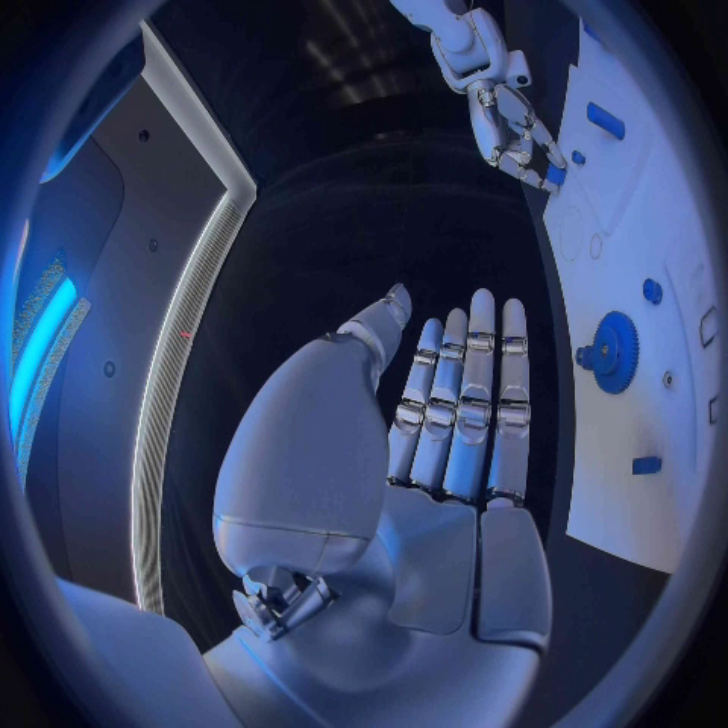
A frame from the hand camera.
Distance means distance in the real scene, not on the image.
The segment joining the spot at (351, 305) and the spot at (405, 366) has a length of 24 centimetres.
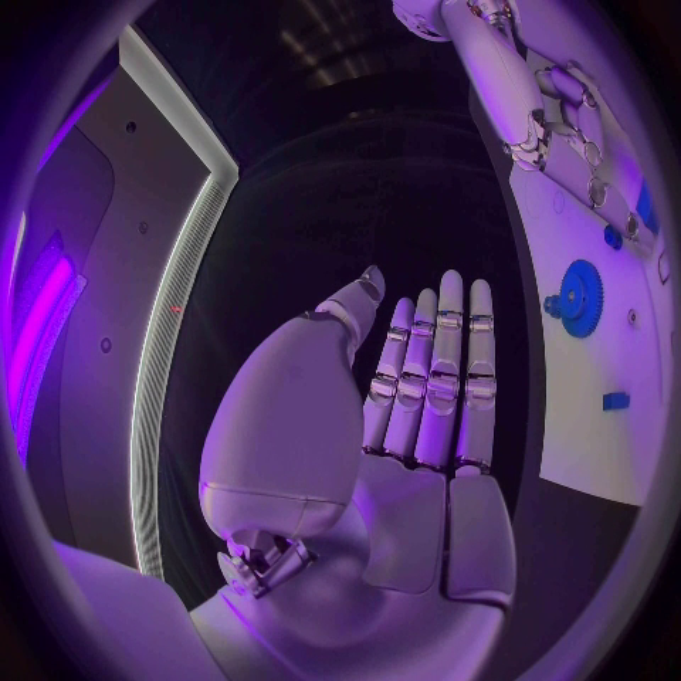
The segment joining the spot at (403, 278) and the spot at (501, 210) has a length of 38 centimetres.
